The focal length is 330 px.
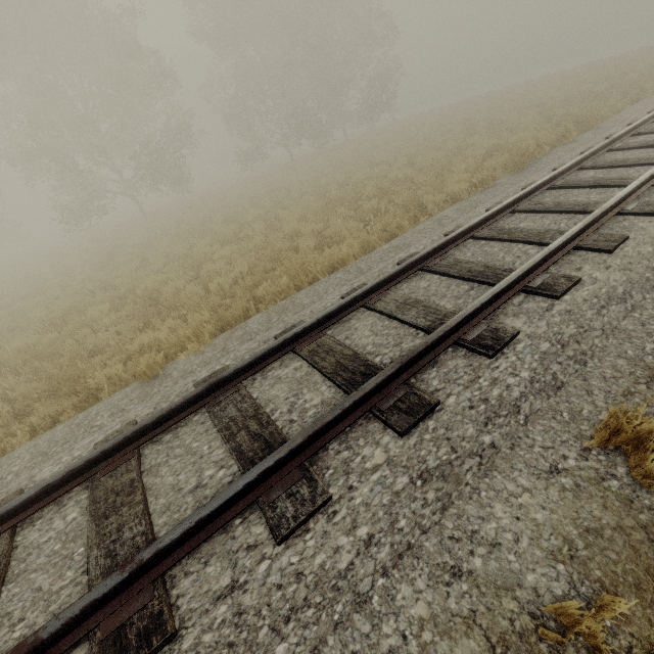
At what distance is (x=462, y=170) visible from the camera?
10.5m

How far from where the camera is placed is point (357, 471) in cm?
259

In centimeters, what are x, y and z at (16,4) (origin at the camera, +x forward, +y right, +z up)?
(1970, -1869, 1943)

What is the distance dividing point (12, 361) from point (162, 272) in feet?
17.7

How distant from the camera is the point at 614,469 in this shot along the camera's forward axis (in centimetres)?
223

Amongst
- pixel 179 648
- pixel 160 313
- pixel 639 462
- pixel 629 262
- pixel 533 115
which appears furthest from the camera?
pixel 533 115

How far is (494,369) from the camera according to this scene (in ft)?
10.0

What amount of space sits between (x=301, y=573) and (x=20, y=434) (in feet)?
18.6

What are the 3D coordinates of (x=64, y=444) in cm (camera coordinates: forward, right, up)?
(428, -343, -153)

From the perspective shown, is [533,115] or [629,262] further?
[533,115]

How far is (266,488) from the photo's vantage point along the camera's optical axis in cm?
261

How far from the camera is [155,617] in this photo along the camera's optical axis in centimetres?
208

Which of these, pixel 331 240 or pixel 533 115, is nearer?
pixel 331 240

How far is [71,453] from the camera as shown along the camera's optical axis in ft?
12.6

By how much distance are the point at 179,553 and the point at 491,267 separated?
4.66 metres

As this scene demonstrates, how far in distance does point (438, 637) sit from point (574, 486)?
51.0 inches

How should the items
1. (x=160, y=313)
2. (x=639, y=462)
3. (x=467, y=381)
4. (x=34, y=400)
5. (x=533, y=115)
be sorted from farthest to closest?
1. (x=533, y=115)
2. (x=160, y=313)
3. (x=34, y=400)
4. (x=467, y=381)
5. (x=639, y=462)

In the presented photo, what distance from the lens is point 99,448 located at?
3379 mm

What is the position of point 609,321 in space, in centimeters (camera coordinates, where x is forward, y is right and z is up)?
(329, 285, 6)

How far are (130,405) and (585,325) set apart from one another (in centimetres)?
562

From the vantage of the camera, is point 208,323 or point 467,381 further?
point 208,323
